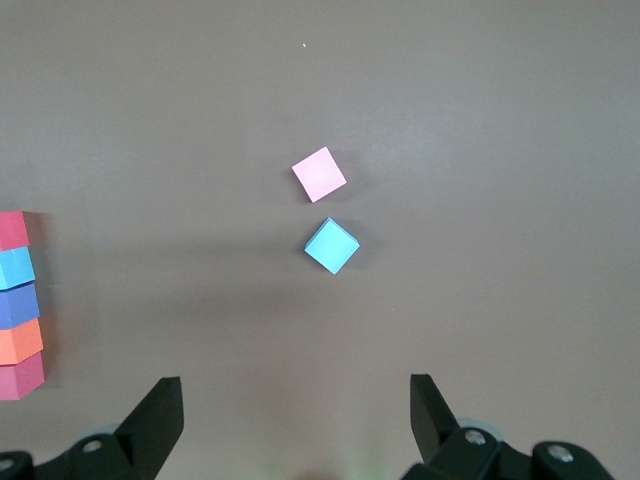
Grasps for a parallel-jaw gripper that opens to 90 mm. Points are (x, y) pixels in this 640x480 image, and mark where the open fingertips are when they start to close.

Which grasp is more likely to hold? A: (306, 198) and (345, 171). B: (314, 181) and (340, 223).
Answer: A

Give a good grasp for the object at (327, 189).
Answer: [[298, 188], [341, 161]]

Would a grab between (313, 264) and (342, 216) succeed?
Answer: Yes

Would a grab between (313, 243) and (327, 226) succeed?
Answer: No

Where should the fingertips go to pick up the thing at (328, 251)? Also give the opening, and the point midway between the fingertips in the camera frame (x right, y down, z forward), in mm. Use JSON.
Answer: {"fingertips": [[310, 258], [351, 228]], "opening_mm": 82, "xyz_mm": [13, 3, 618]}

